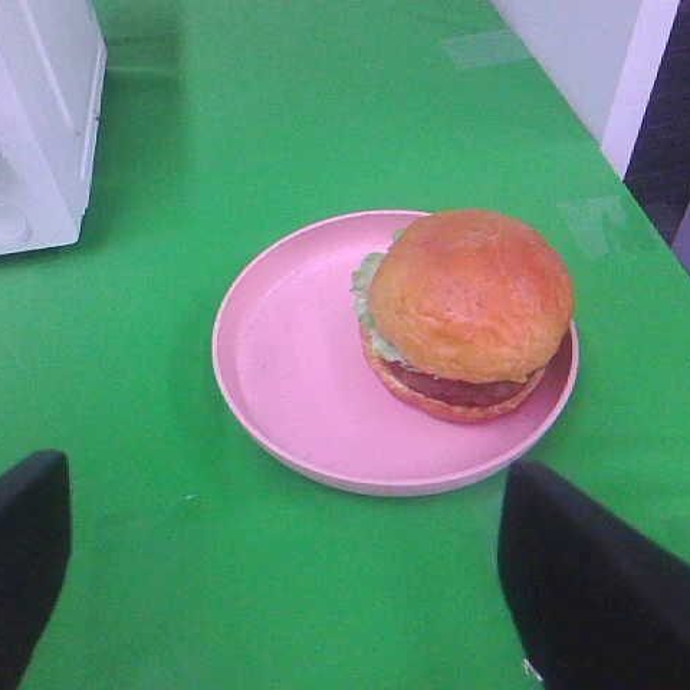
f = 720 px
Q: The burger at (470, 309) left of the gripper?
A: No
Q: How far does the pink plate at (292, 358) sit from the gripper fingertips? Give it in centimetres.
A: Distance is 31.2 centimetres.
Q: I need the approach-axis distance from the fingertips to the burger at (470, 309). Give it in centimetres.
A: 19.9 centimetres from the fingertips.
